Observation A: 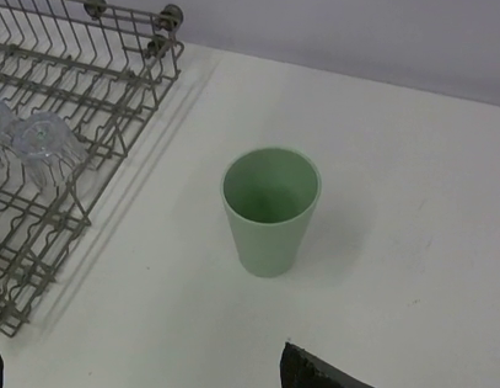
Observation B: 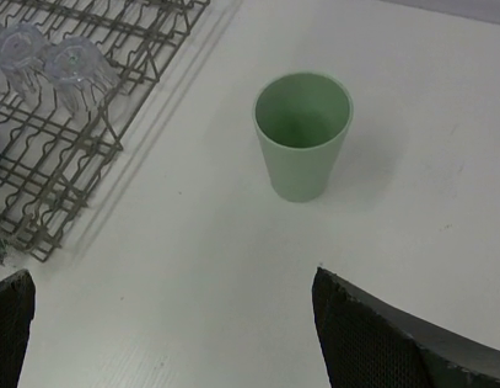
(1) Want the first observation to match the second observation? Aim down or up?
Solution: Down.
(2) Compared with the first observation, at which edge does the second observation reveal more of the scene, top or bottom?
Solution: Bottom.
